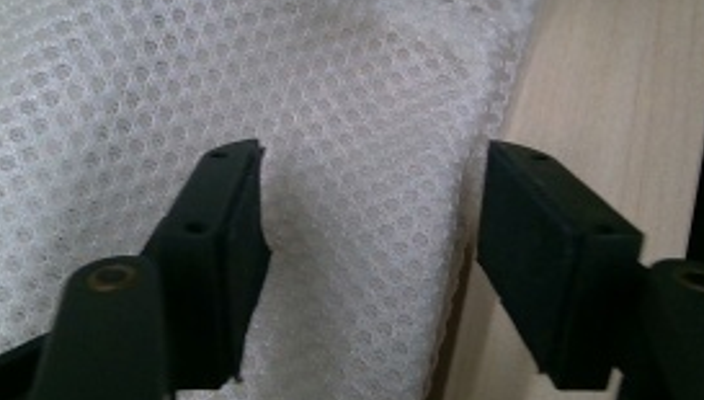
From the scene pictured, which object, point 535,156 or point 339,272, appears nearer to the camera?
point 535,156

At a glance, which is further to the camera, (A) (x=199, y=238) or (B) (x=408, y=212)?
(B) (x=408, y=212)

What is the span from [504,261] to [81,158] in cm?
8.2

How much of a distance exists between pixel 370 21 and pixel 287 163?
35 mm

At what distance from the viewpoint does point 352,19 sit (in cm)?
11.9

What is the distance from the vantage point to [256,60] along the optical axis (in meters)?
0.116

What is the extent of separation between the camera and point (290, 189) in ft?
0.368

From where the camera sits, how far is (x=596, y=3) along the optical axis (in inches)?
4.95

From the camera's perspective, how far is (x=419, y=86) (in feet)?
0.388

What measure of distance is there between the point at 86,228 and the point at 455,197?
7.2 centimetres

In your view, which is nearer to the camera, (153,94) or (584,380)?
(584,380)

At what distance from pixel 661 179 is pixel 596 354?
0.067 metres

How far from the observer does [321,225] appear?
113mm

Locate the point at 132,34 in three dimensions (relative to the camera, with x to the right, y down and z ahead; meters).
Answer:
(-0.045, -0.034, 0.112)

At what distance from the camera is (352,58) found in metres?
0.118

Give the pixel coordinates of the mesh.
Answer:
(47, 70)

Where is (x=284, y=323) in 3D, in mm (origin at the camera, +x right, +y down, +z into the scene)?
(-13, 24, 109)

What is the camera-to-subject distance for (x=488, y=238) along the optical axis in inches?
3.51
